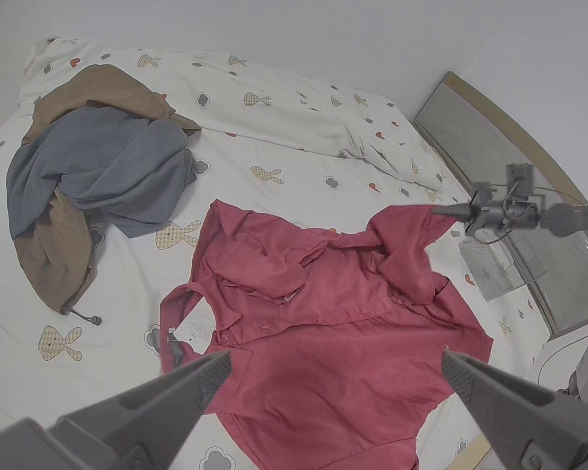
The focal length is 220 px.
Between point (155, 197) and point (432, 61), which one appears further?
point (432, 61)

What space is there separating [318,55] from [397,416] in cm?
124.7

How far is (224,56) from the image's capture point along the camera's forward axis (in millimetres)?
771

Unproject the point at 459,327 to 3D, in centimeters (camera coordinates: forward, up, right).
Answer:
(38.9, -20.8, 36.3)

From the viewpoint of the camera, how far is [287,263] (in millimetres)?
346

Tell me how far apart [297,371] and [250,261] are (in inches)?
6.75

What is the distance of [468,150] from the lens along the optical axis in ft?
3.02

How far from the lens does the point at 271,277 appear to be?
32.2cm

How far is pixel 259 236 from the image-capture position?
38.5cm

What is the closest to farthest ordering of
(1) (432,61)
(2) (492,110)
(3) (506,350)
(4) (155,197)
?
(4) (155,197), (3) (506,350), (2) (492,110), (1) (432,61)

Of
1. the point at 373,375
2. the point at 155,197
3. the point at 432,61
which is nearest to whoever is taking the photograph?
the point at 373,375

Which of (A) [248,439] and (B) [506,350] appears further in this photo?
(B) [506,350]

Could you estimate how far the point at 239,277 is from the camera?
0.32 metres

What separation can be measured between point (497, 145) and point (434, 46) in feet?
2.12

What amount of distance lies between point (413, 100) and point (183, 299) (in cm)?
151.4

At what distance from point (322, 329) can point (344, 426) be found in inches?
5.71

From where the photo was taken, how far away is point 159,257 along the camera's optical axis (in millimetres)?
345

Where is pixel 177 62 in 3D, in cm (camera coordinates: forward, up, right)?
(61.5, 57.4, -41.2)

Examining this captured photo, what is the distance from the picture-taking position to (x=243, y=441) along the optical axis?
22.0 cm

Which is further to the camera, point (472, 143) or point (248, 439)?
point (472, 143)

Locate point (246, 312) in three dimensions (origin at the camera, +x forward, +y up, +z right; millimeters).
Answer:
(328, -116, -73)

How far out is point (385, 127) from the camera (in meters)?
0.88

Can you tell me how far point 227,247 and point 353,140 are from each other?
0.54 meters
